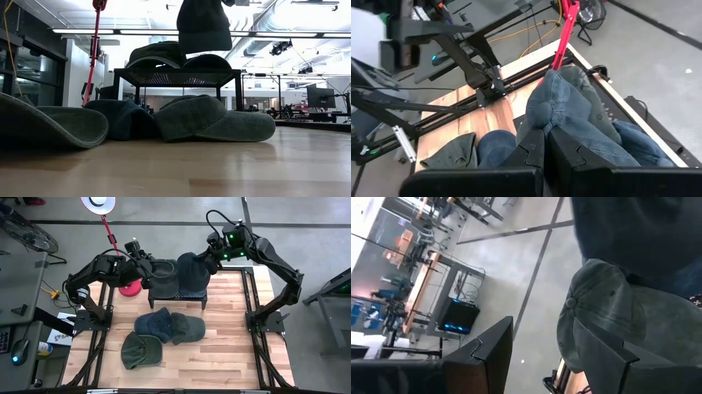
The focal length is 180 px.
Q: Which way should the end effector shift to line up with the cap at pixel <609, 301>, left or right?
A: right
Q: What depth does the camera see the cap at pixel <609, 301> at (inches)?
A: 10.2 inches
